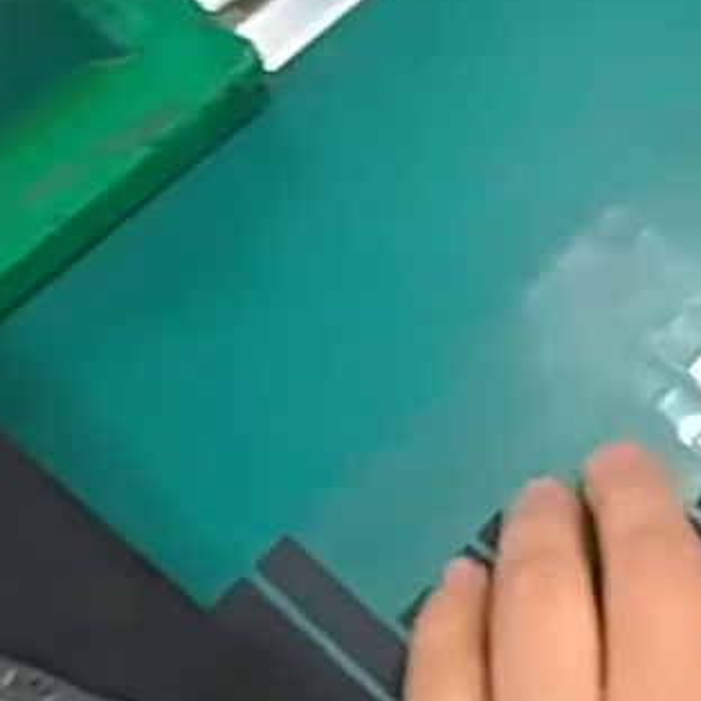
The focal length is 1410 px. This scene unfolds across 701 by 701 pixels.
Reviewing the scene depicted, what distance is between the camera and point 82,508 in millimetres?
299

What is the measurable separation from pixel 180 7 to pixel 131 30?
1.3cm

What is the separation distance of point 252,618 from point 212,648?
0.035 feet

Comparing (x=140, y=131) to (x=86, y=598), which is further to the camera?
(x=140, y=131)

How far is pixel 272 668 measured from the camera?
27.9cm

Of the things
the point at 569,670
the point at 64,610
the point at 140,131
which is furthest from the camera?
the point at 140,131

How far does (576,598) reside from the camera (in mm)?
247

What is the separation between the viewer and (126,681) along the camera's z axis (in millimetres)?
275

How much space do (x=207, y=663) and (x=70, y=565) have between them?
0.117 ft

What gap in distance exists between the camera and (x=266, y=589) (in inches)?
11.64

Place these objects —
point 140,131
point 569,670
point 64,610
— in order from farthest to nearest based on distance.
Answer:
1. point 140,131
2. point 64,610
3. point 569,670

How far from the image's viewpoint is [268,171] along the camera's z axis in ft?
1.14

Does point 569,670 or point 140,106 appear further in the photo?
point 140,106

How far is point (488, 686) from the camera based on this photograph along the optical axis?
0.25 meters

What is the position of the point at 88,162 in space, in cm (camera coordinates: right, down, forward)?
(-6.0, -4.3, 33.1)

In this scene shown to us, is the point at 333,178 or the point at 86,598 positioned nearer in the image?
the point at 86,598

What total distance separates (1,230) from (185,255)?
0.04m

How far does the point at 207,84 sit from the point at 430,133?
6.3 cm

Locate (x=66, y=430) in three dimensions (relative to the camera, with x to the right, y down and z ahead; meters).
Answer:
(-0.060, 0.017, 0.308)

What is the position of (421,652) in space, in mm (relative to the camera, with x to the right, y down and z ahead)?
(13, 55, 260)

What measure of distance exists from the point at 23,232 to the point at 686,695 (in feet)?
0.59

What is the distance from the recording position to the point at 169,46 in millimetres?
336

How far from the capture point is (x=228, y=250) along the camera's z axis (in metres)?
0.34
